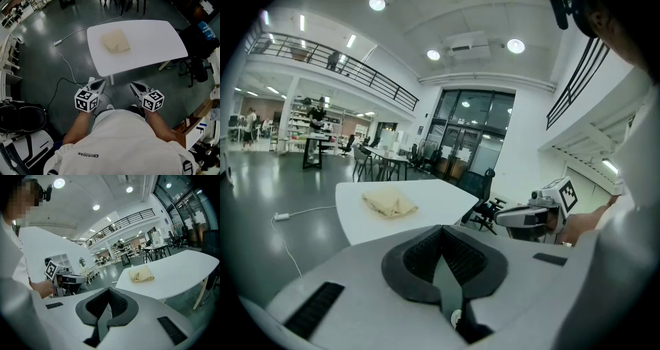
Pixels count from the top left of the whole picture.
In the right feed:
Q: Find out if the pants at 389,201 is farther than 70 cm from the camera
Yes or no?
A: No.
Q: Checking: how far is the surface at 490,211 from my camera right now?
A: The camera is 169 cm from the surface at 490,211.
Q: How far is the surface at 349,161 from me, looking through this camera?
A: 295 cm, roughly.
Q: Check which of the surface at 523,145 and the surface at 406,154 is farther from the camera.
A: the surface at 406,154
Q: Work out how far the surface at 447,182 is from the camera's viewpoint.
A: That's 459 cm.
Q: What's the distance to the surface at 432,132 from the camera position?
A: I'd say 504 cm.
